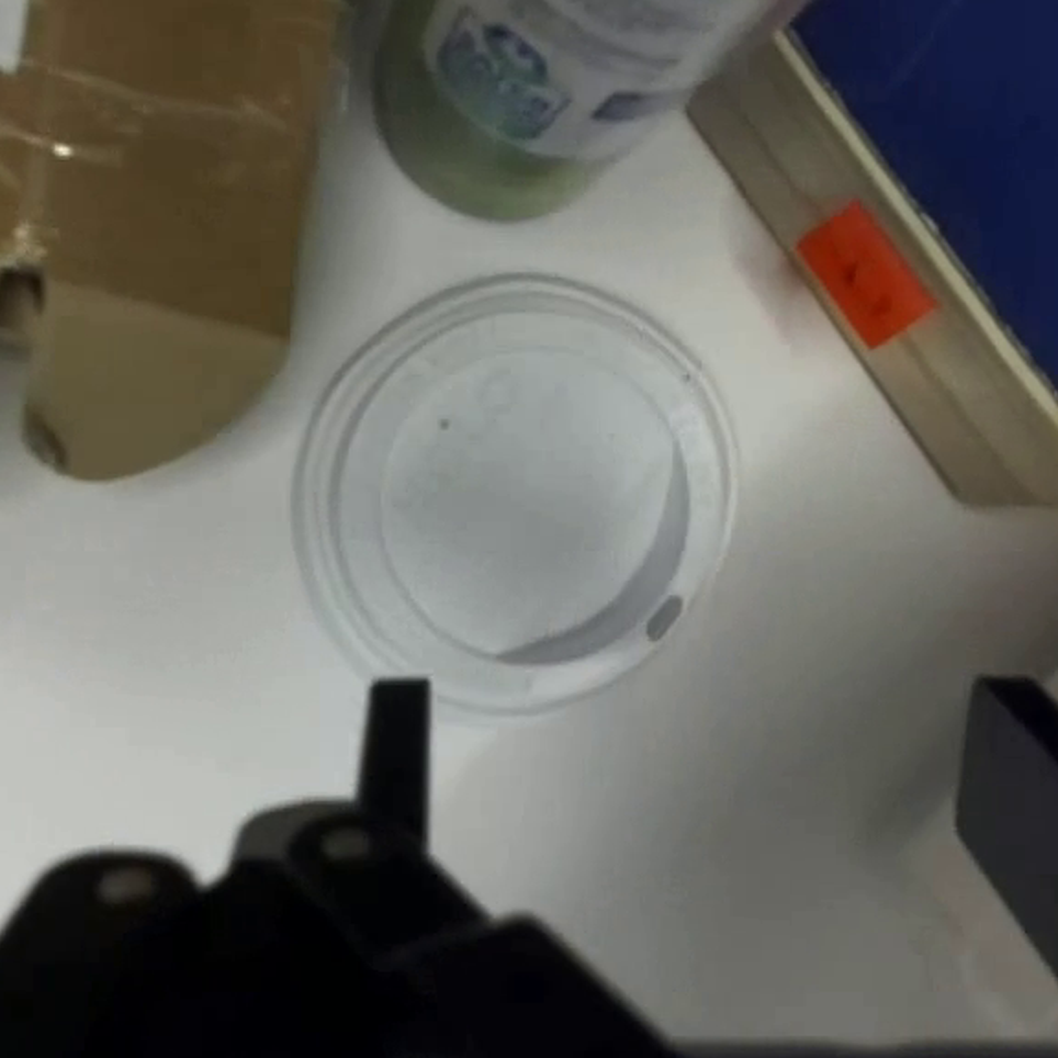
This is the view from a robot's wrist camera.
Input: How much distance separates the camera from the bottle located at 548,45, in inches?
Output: Roughly 7.5 inches from the viewpoint.
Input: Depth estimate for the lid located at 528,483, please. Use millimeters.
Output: It's roughly 279 millimeters from the lens.
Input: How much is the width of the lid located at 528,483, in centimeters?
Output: 9.5 centimeters, roughly.
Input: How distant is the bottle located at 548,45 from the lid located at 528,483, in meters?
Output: Just about 0.104 meters.
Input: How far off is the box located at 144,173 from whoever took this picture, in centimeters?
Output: Roughly 20.8 centimeters from the viewpoint.
